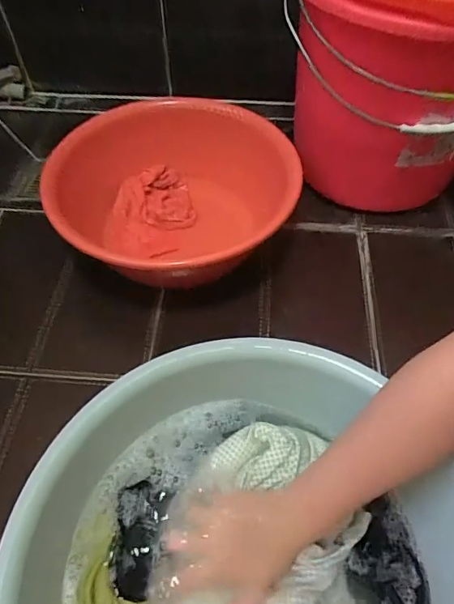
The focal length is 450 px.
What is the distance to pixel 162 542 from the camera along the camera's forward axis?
0.420 m

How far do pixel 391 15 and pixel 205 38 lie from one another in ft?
1.512

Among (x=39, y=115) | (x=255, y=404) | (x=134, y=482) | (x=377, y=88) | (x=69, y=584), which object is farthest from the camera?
(x=39, y=115)

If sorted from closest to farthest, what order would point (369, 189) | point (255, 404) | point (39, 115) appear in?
point (255, 404) → point (369, 189) → point (39, 115)

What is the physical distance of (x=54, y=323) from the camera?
2.414 feet

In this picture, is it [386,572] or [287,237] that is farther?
[287,237]

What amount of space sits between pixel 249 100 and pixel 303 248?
39.7 centimetres

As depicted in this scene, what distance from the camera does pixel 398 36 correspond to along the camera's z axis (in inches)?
18.99

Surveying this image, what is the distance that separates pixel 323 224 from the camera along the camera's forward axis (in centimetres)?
75.0

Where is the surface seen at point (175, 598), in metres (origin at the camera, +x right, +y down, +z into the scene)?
(-0.046, 0.263, 0.401)

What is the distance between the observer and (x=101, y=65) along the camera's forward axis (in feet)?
3.088

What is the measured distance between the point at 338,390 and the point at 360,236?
0.361 metres

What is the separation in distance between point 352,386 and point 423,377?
0.400 feet

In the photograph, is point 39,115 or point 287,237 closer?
point 287,237

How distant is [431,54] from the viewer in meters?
0.505

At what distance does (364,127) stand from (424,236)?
0.218 m

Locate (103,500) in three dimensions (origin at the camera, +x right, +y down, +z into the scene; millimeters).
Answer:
(-116, 188, 427)

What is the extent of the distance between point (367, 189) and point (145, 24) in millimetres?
487

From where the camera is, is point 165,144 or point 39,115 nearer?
point 165,144

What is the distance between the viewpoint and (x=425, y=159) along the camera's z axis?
2.121ft

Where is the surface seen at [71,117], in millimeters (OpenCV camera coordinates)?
(-336, -399, 980)

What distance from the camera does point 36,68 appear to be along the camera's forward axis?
37.41 inches

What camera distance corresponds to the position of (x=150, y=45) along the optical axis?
86.2cm
